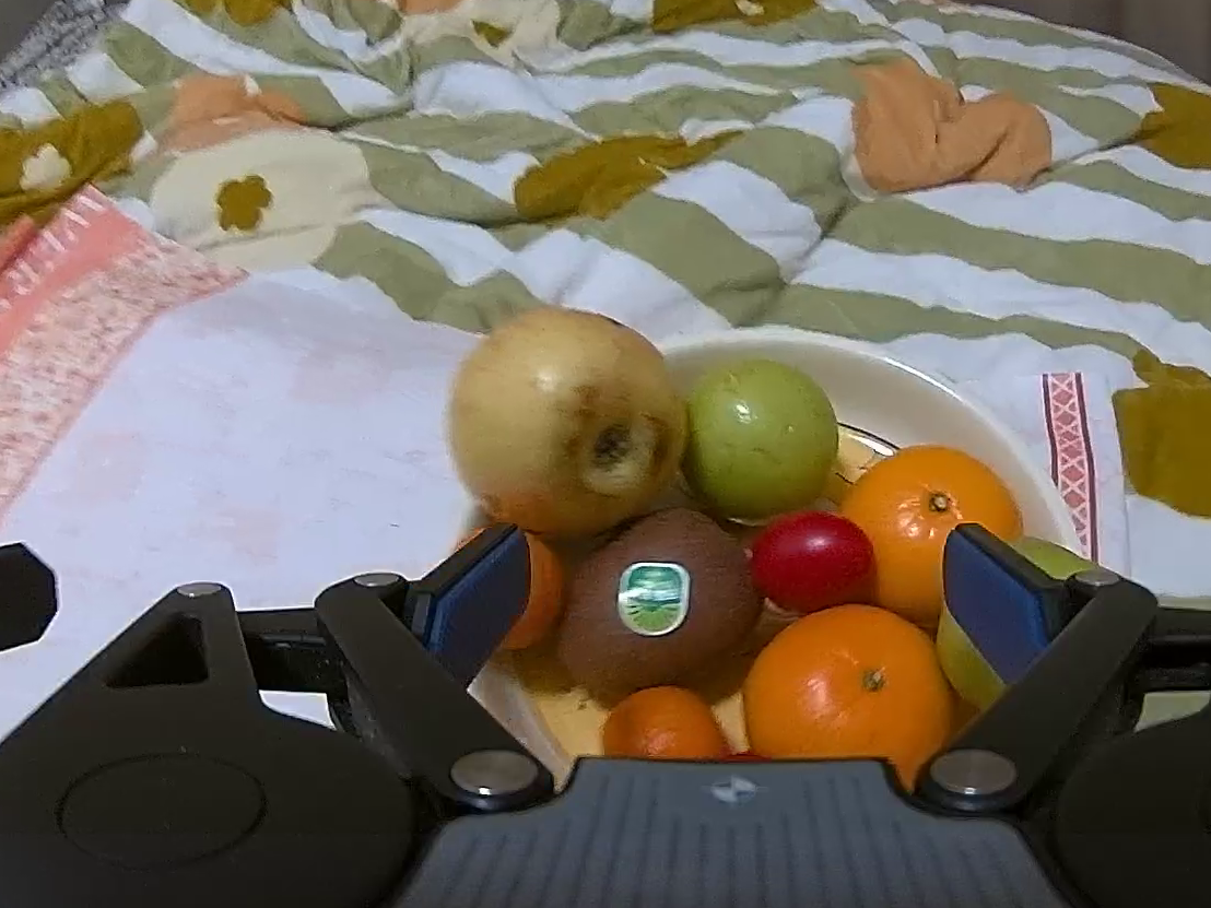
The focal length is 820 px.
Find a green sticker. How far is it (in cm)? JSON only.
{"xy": [658, 606], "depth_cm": 21.3}
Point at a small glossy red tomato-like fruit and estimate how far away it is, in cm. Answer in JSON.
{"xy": [812, 563], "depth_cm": 22.0}
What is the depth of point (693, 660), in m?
0.21
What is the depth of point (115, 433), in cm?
30.9
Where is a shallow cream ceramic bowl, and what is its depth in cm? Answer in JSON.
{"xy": [949, 393], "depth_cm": 28.5}
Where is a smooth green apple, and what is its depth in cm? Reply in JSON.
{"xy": [760, 437], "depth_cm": 25.1}
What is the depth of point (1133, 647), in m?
0.07
